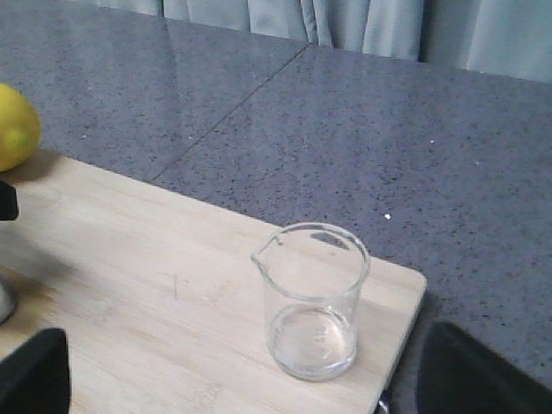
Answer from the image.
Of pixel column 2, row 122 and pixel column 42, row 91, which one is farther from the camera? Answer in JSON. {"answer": "pixel column 42, row 91"}
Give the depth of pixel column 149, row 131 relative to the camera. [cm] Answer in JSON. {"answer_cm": 48.6}
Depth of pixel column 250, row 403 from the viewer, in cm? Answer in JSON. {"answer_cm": 25.5}
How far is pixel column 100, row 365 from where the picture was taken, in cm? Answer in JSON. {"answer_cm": 27.2}
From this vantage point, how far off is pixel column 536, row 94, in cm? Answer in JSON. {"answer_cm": 52.7}
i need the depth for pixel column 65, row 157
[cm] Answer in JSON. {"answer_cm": 41.9}
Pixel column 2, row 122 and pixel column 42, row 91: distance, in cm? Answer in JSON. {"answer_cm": 19.8}
